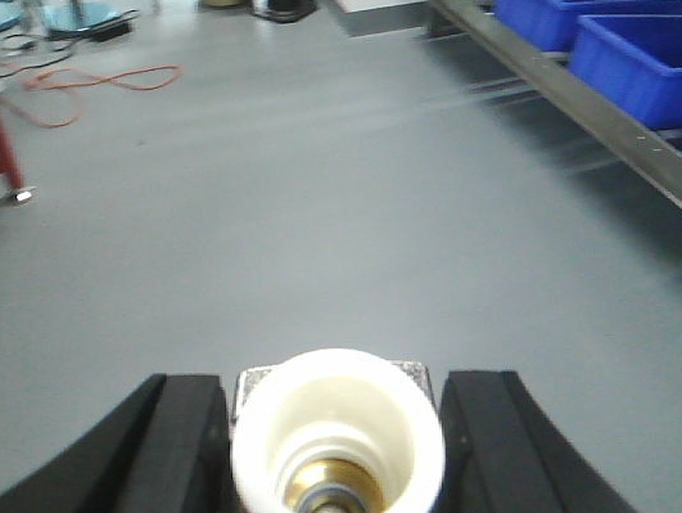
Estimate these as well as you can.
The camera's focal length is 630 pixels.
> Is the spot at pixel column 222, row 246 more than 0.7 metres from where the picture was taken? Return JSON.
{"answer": true}
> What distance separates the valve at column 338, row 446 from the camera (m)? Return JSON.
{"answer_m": 0.12}
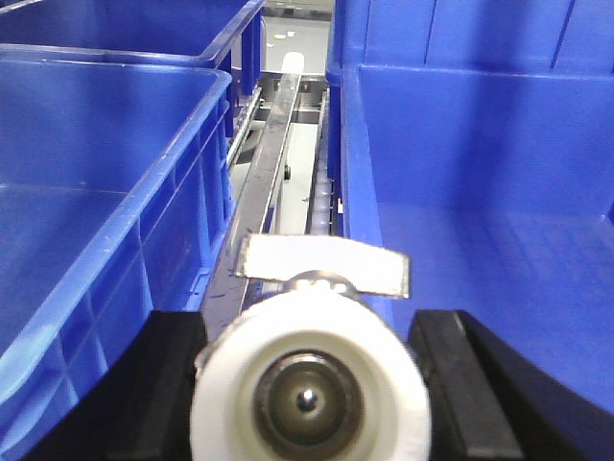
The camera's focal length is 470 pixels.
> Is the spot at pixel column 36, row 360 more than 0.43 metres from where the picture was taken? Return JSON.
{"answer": false}
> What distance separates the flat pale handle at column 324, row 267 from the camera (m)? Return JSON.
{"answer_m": 0.12}
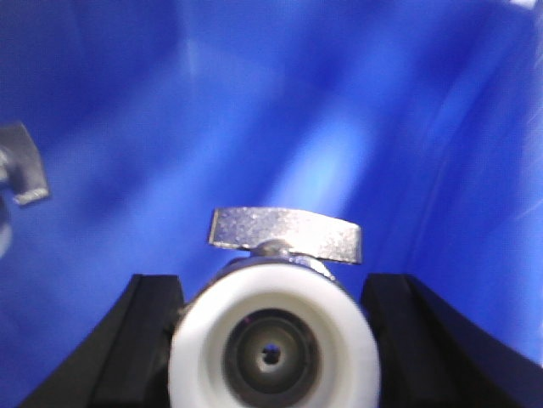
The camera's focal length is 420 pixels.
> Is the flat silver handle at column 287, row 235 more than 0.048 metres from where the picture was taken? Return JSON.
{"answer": true}
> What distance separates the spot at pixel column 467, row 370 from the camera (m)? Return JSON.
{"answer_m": 0.07}
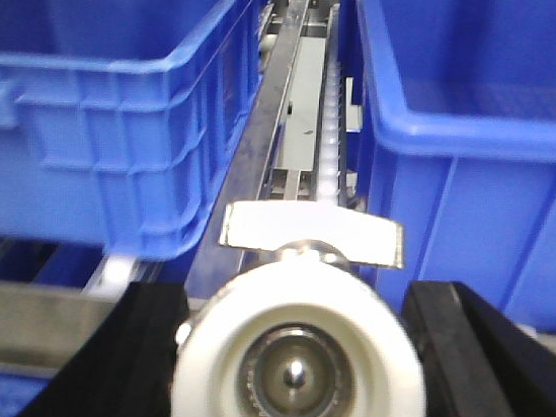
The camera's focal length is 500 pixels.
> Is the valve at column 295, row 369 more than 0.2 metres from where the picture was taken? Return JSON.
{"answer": false}
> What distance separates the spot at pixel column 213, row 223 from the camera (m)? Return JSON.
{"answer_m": 0.46}
